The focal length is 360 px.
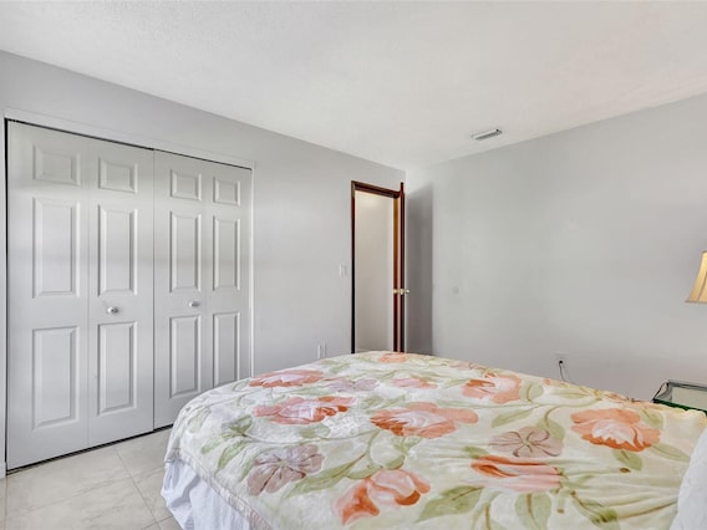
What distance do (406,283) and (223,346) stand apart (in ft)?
7.68

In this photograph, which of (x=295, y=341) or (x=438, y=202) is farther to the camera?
(x=438, y=202)

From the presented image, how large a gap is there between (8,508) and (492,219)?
13.2 ft

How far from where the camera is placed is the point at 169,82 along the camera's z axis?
7.94 ft

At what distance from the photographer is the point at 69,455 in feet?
7.39

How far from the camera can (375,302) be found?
16.5 ft

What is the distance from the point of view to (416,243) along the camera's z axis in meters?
4.46

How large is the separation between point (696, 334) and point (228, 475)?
315cm

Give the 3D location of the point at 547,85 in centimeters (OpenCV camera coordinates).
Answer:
(131, -122, 245)

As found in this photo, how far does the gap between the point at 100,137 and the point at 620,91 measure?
3.57 m

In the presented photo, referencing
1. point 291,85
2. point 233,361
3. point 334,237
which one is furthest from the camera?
point 334,237

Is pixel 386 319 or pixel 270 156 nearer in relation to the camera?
pixel 270 156

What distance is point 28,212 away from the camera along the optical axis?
2.15 meters

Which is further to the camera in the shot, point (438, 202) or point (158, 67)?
point (438, 202)

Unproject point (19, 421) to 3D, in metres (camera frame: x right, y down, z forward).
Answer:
(-1.96, 0.92, 2.11)

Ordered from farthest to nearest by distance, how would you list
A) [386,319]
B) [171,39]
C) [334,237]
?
[386,319]
[334,237]
[171,39]

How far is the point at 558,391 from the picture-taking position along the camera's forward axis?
1602 millimetres

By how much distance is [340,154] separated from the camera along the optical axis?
3819 millimetres

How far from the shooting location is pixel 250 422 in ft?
4.30

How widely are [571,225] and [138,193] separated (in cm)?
349

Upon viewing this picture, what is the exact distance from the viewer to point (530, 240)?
11.3 ft

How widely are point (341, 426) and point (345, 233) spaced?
2.75m

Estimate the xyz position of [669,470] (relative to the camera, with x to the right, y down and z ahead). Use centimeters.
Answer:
(85, 55, 98)
